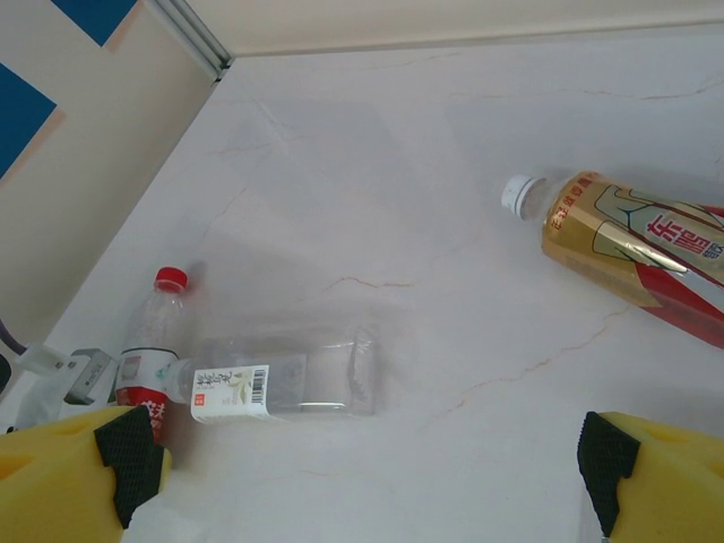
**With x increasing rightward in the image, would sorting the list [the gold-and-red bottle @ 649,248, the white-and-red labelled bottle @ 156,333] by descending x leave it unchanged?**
Yes.

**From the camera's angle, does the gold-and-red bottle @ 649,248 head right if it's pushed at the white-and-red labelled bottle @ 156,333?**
No.

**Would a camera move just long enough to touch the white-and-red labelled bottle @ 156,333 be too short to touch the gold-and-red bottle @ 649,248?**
No.

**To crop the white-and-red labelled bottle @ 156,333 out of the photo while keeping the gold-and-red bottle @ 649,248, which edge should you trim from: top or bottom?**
Bottom.

